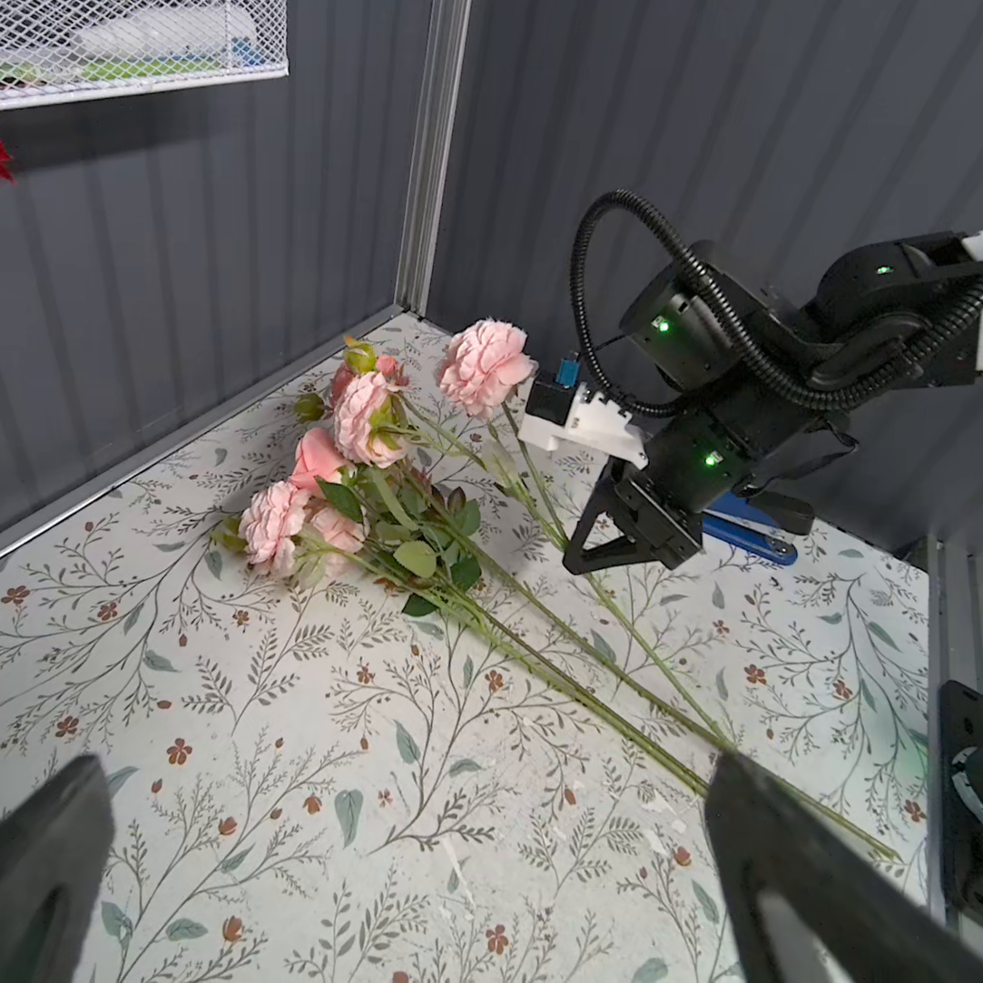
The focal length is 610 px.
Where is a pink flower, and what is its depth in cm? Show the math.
Pixel: (487, 364)
Opposite edges: (449, 399), (519, 329)
Span in the image = sqrt((519 - 449)^2 + (399 - 329)^2) = 99 px
Real span: about 7.2 cm
Distance = focal length * real span / span in the image = 610 * 7.2 / 99 = 44.4 cm
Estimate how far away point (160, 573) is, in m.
0.535
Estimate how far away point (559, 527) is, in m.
0.586
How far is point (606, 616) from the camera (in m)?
0.562
